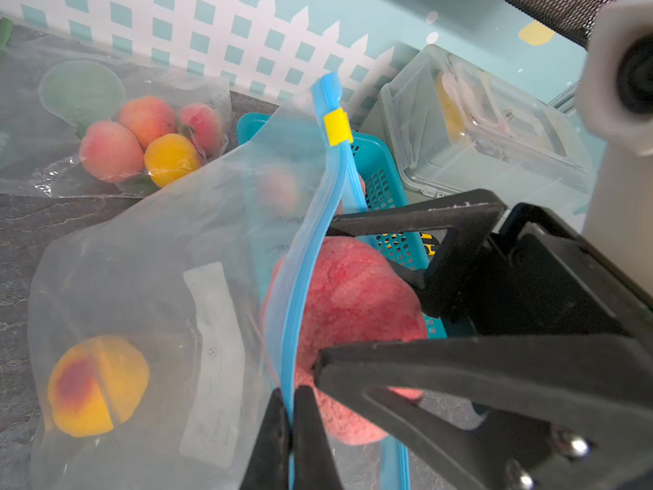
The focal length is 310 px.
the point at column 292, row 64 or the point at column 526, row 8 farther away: The point at column 292, row 64
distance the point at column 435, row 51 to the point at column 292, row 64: 24.9 cm
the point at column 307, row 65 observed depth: 57.8 cm
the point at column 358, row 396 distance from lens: 9.8 cm
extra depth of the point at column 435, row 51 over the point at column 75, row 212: 18.8 cm
